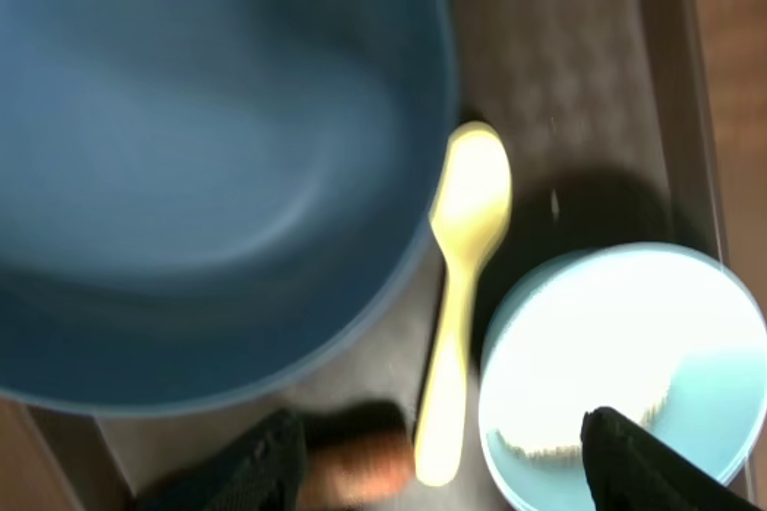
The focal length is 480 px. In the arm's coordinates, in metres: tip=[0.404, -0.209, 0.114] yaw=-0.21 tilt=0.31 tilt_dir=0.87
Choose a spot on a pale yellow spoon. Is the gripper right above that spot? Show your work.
Pale yellow spoon: at (470, 213)
Spot straight below the gripper: (397, 293)
Error right in the picture ≈ 0.029 m
Error up in the picture ≈ 0.036 m
Picture right, in the arm's axes = (cos(yaw), sin(yaw)) = (cos(-0.21), sin(-0.21)) = (0.978, -0.208)
Picture up, in the arm's axes = (-sin(yaw), cos(yaw)) = (0.208, 0.978)
Move = error right × picture right + error up × picture up = 0.029 × (0.978, -0.208) + 0.036 × (0.208, 0.978) = (0.036, 0.029) m
Target = tip + move = (0.404, -0.209) + (0.036, 0.029) = (0.440, -0.180) m
Distance to move = √(0.036² + 0.029²) = 0.046 m
Lined up (within 0.02 m)? 0.046 ≥ 0.02, so no
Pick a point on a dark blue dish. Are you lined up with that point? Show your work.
Dark blue dish: at (207, 133)
Spot straight below the gripper: (397, 293)
Error right in the picture ≈ -0.074 m
Error up in the picture ≈ 0.066 m
Picture right, in the arm's axes = (cos(yaw), sin(yaw)) = (cos(-0.21), sin(-0.21)) = (0.978, -0.208)
Picture up, in the arm's axes = (-sin(yaw), cos(yaw)) = (0.208, 0.978)
Move = error right × picture right + error up × picture up = -0.074 × (0.978, -0.208) + 0.066 × (0.208, 0.978) = (-0.059, 0.080) m
Target = tip + move = (0.404, -0.209) + (-0.059, 0.080) = (0.345, -0.129) m
Distance to move = √((-0.059)² + 0.080²) = 0.099 m
Lined up (within 0.02 m)? 0.099 ≥ 0.02, so no
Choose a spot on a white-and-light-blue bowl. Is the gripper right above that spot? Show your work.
White-and-light-blue bowl: at (659, 275)
Spot straight below the gripper: (397, 293)
Error right in the picture ≈ 0.104 m
Error up in the picture ≈ 0.013 m
Picture right, in the arm's axes = (cos(yaw), sin(yaw)) = (cos(-0.21), sin(-0.21)) = (0.978, -0.208)
Picture up, in the arm's axes = (-sin(yaw), cos(yaw)) = (0.208, 0.978)
Move = error right × picture right + error up × picture up = 0.104 × (0.978, -0.208) + 0.013 × (0.208, 0.978) = (0.104, -0.009) m
Target = tip + move = (0.404, -0.209) + (0.104, -0.009) = (0.508, -0.218) m
Distance to move = √(0.104² + (-0.009)²) = 0.104 m
Lined up (within 0.02 m)? 0.104 ≥ 0.02, so no
